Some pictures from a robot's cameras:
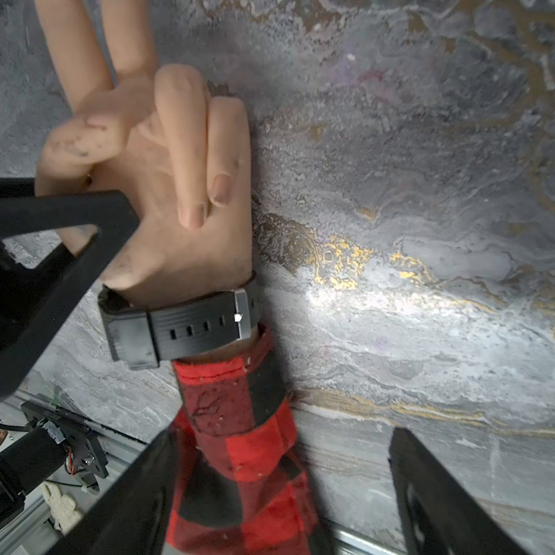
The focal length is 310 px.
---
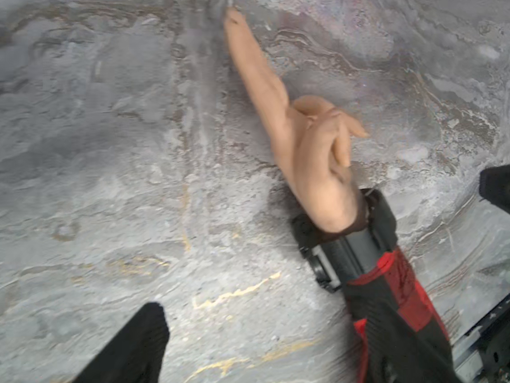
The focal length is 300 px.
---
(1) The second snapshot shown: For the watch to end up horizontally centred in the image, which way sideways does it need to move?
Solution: left
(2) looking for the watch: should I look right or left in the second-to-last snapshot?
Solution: left
